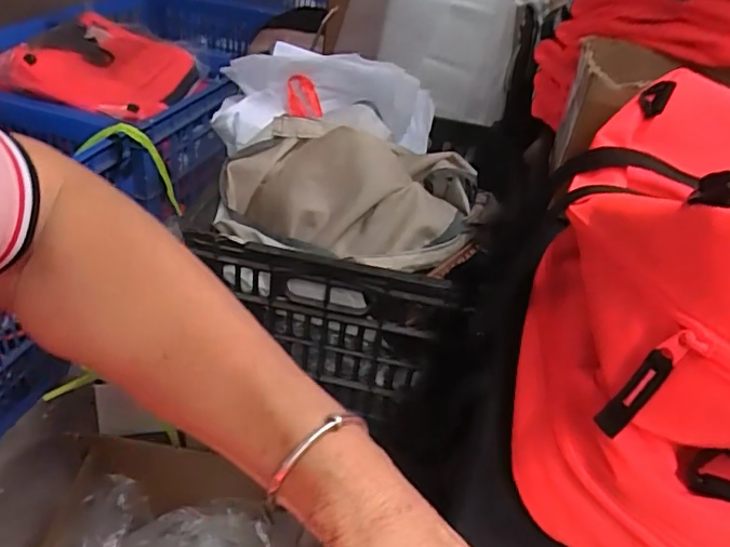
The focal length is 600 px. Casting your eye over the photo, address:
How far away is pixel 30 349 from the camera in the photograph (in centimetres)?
117.6

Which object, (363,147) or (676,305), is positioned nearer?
(676,305)

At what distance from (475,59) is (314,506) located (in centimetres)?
93.4

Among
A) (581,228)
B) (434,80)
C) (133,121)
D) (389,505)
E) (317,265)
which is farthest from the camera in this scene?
(133,121)

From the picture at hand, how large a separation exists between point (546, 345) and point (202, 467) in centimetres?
62.8

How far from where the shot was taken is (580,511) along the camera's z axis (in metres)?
0.323

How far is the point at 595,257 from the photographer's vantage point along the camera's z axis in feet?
1.130

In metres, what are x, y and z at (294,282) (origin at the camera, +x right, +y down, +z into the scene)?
(-0.075, 0.010, 0.643)

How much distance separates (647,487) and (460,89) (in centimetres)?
86.8

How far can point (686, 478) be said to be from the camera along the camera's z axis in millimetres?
299

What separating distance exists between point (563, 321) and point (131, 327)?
0.276 metres

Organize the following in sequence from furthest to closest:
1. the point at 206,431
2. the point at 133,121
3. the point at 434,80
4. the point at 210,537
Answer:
the point at 133,121 → the point at 434,80 → the point at 210,537 → the point at 206,431

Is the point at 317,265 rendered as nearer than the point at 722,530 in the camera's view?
No

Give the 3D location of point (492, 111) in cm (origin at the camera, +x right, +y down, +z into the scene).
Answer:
(21.6, -27.6, 104.5)

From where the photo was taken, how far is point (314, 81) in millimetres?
824

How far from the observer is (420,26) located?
40.16 inches

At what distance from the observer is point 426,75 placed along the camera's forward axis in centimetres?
104.7

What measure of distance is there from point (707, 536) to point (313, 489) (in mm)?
183

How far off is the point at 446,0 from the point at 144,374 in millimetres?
913

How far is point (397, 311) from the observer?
63.9cm

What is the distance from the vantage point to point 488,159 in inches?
40.89

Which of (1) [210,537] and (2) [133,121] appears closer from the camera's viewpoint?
(1) [210,537]

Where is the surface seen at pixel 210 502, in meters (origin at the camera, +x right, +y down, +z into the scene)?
(-0.236, 0.348, 0.910)
